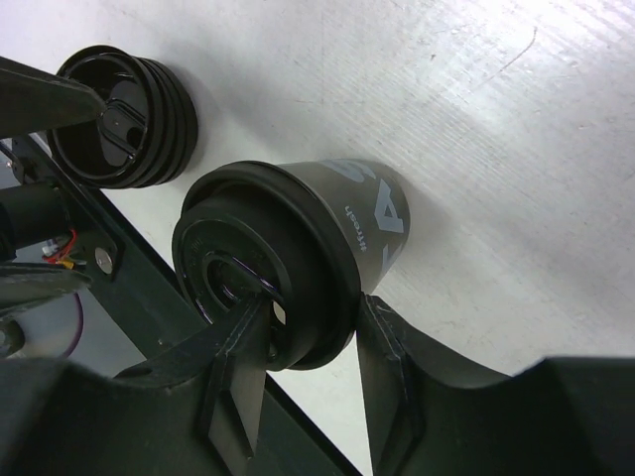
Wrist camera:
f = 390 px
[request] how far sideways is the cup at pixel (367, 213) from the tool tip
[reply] Right: 2.4 centimetres
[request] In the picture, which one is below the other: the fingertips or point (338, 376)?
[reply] Point (338, 376)
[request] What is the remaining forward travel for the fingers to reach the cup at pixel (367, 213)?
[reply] Around 2.8 centimetres
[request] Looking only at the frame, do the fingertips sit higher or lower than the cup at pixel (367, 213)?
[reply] Lower
